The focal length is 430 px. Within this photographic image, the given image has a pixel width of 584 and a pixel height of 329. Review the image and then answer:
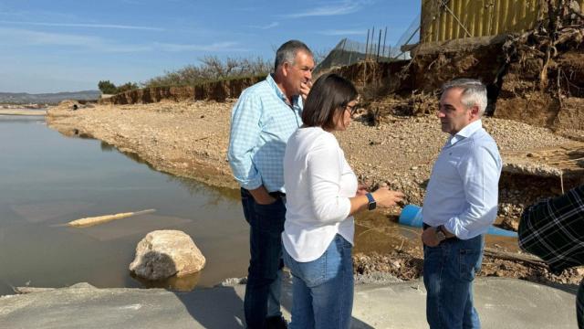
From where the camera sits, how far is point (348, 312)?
2.06 meters

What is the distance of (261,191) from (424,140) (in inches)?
320

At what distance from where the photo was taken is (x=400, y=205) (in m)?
7.65

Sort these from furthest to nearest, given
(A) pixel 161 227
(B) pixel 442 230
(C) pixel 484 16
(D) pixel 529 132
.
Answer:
(C) pixel 484 16 → (D) pixel 529 132 → (A) pixel 161 227 → (B) pixel 442 230

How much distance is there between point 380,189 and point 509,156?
655 cm

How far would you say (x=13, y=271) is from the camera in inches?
210

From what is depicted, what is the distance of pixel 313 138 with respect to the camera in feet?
6.05

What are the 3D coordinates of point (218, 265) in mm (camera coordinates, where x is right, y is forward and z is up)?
(-961, 5648, -1318)

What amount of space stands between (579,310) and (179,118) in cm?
2156

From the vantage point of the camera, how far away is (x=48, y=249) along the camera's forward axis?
6.05m

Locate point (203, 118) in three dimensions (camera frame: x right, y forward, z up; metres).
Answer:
(-4.05, 19.84, 2.12)

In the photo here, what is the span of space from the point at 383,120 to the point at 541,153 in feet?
16.1

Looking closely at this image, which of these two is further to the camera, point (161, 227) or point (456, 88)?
point (161, 227)

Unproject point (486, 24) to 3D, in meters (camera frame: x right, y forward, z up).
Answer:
(5.36, 11.88, 3.85)

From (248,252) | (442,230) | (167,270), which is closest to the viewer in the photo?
(442,230)

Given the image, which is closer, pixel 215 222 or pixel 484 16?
pixel 215 222

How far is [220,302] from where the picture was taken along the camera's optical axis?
328cm

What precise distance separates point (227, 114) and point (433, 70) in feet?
32.7

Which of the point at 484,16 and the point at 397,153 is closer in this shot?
the point at 397,153

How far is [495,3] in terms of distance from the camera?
38.0ft

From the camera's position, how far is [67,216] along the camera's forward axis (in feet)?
25.5

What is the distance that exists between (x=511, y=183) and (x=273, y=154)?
19.8ft

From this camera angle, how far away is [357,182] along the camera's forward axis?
2.07 metres
